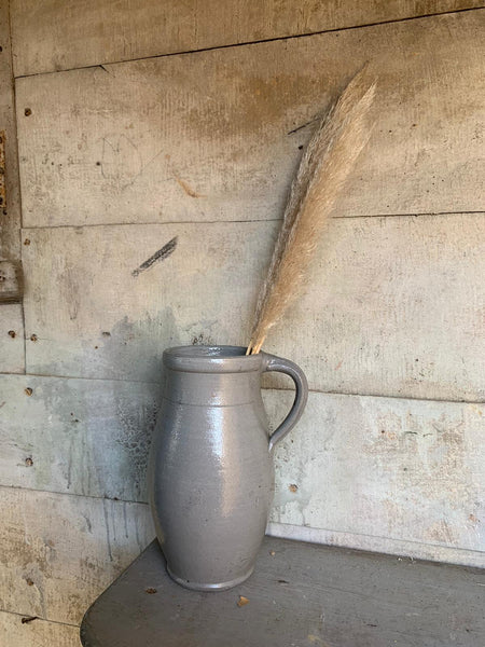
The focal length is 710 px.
Determine the distance from the jug base seen at x=209, y=587 to the stoneware jug seen at x=216, y=460. Report lengths in mm. Leave out the unit. -> 152
I want to know how far the jug rim is from the camera. Report lengths in mm. Leave out the unit. -> 800
How far does the spot at pixel x=275, y=163 lie from the point of view of this shot, in mm? Leave out the unit. -> 938
Depth to the stoneware jug, please. Report lengths in mm. Leave out the unit. -> 790
Quick check: how far is the jug handle seen at x=298, y=398 from the jug rim seen at x=211, y=359, in mm? Leave out the unit. -> 128
Work out how far the jug base is from the camera's viewpoint. Report lengths in mm. Leave out the unit. -> 814
